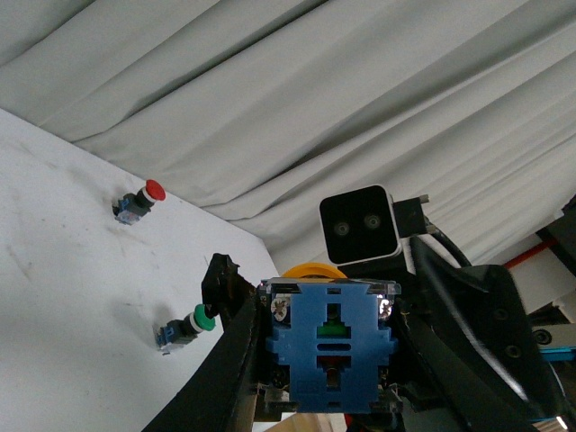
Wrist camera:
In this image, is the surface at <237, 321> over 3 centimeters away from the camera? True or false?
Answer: true
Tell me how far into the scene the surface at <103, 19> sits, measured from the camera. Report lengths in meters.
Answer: Measured from the camera, the surface at <103, 19> is 0.388 meters away.
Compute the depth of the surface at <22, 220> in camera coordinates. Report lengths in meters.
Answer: In this image, the depth of the surface at <22, 220> is roughly 0.399 meters.
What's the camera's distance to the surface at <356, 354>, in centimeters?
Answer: The surface at <356, 354> appears at a camera distance of 8.0 centimeters.
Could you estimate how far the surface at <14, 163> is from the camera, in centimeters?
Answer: The surface at <14, 163> has a depth from the camera of 43.3 centimeters.
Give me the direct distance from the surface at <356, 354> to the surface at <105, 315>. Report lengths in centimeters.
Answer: The surface at <105, 315> lies at a distance from the surface at <356, 354> of about 42.4 centimeters.
